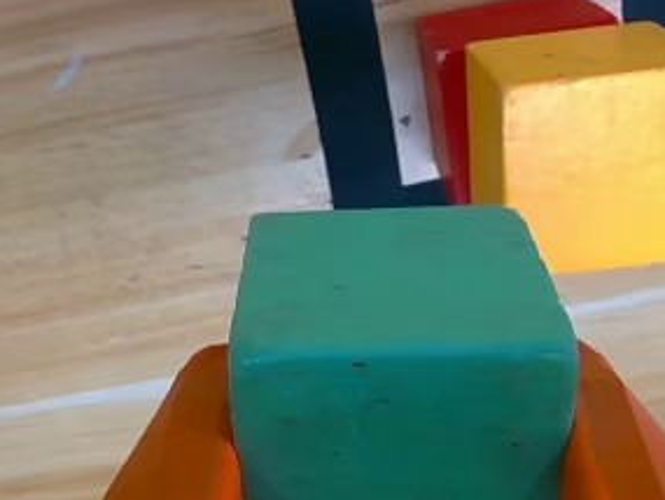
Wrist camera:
Between pixel column 388, row 99 and pixel column 400, row 358, the lens is nearest to pixel column 400, row 358.
Between pixel column 652, row 342 and pixel column 572, row 43, the lens is nearest to pixel column 572, row 43.
The direct distance between pixel column 400, row 358 and pixel column 407, row 125 works out to 15cm.
The range from the camera to pixel column 423, row 157 is 25cm.
